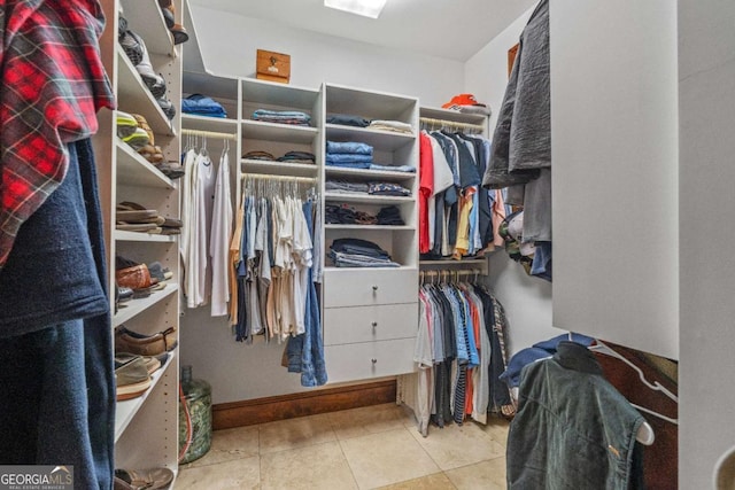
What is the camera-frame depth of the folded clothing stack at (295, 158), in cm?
201.4
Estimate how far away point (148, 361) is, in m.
1.064
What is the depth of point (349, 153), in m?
1.998
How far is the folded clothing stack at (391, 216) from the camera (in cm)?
224.6
